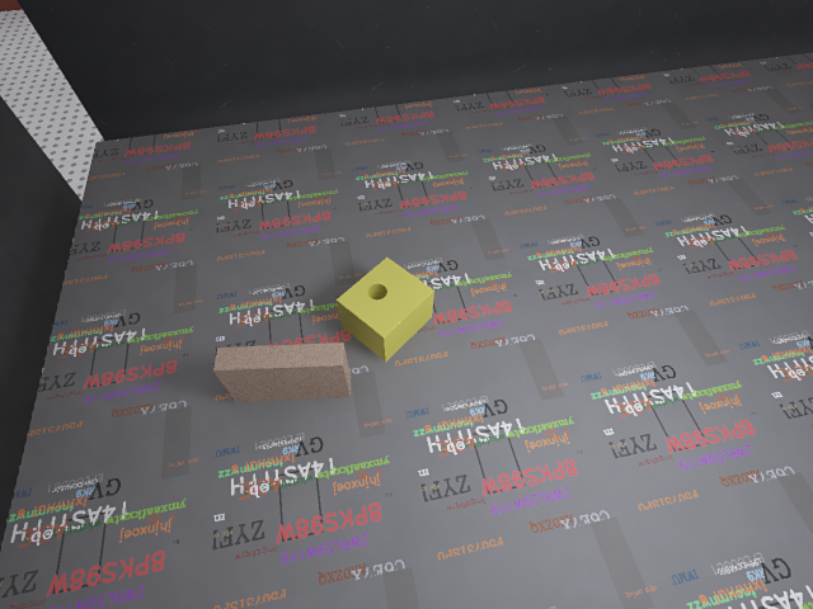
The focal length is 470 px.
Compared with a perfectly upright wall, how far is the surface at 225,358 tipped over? about 90°
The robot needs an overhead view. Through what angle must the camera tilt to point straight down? about 34°
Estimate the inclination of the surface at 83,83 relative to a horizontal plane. about 90°
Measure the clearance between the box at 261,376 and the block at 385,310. about 4.1 cm
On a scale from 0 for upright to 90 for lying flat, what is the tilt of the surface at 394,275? about 90°
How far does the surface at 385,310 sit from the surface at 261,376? about 15.4 cm
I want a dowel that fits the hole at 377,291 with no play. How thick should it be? about 2.3 cm
